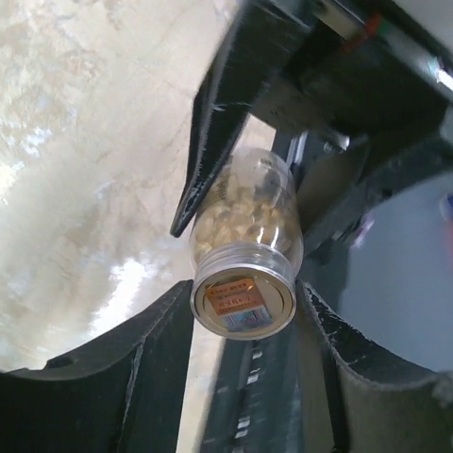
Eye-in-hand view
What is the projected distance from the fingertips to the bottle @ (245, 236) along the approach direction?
14 mm

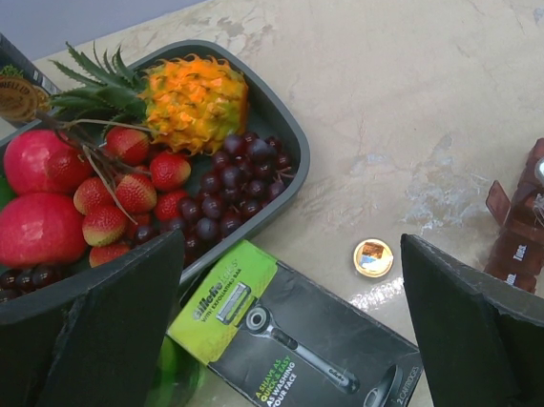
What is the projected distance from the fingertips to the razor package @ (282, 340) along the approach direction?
18 mm

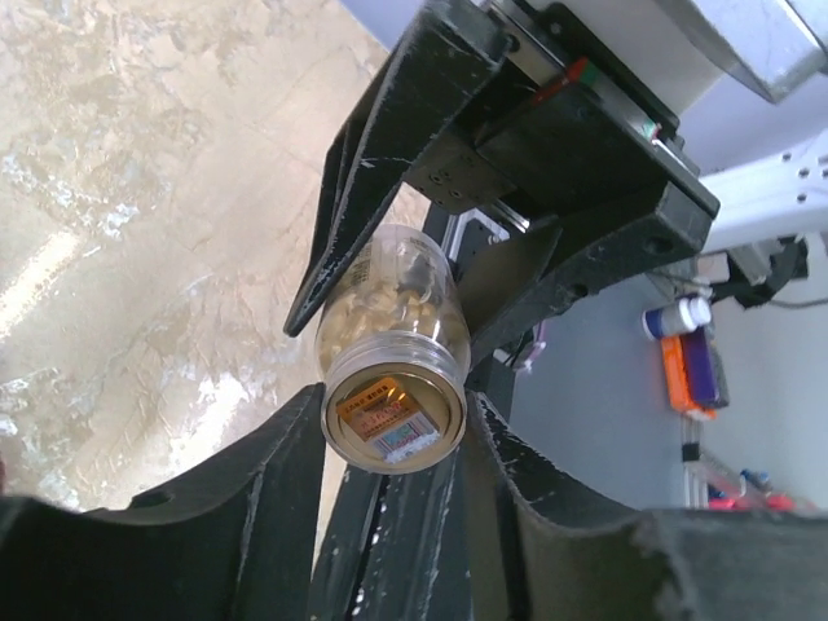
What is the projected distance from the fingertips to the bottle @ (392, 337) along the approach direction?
8 mm

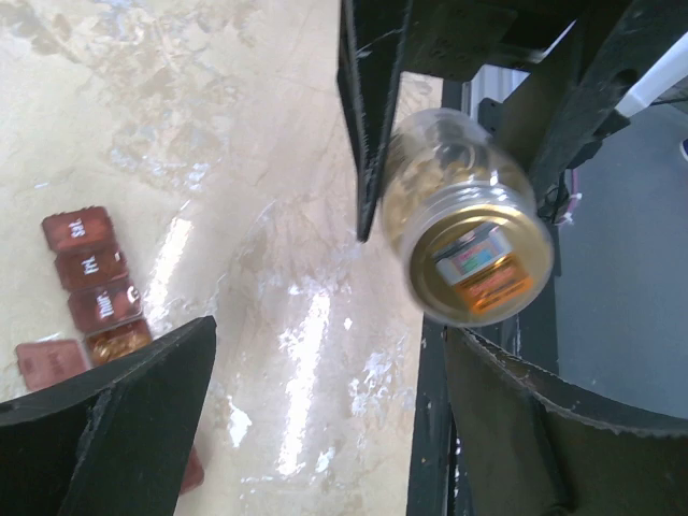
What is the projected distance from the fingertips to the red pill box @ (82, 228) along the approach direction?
125 mm

